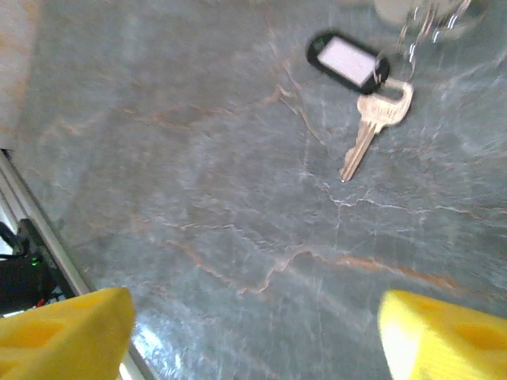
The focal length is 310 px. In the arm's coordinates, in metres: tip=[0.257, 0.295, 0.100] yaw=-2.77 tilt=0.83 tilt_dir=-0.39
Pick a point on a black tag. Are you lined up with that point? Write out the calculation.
Black tag: pixel (348, 59)
Where the gripper would land if it went straight down: (354, 267)
Gap right in the picture ≈ 0.001 m
Gap up in the picture ≈ 0.105 m
Picture right, in the arm's axes = (cos(yaw), sin(yaw)) = (cos(-2.77), sin(-2.77)) = (-0.932, -0.363)
Picture up, in the arm's axes = (-sin(yaw), cos(yaw)) = (0.363, -0.932)
Move = gap right × picture right + gap up × picture up = 0.001 × (-0.932, -0.363) + 0.105 × (0.363, -0.932) = (0.037, -0.098) m
Goal = tip + move = (0.257, 0.295) + (0.037, -0.098) = (0.294, 0.197) m
Distance to move = √(0.037² + (-0.098)²) = 0.105 m
Lined up (within 0.02 m)? 0.105 ≥ 0.02, so no
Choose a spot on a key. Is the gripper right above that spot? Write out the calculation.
Key: pixel (370, 133)
Where the gripper would land if it went straight down: (354, 267)
Gap right in the picture ≈ 0.011 m
Gap up in the picture ≈ 0.066 m
Picture right, in the arm's axes = (cos(yaw), sin(yaw)) = (cos(-2.77), sin(-2.77)) = (-0.932, -0.363)
Picture up, in the arm's axes = (-sin(yaw), cos(yaw)) = (0.363, -0.932)
Move = gap right × picture right + gap up × picture up = 0.011 × (-0.932, -0.363) + 0.066 × (0.363, -0.932) = (0.014, -0.066) m
Goal = tip + move = (0.257, 0.295) + (0.014, -0.066) = (0.271, 0.229) m
Distance to move = √(0.014² + (-0.066)²) = 0.067 m
Lined up (within 0.02 m)? 0.067 ≥ 0.02, so no
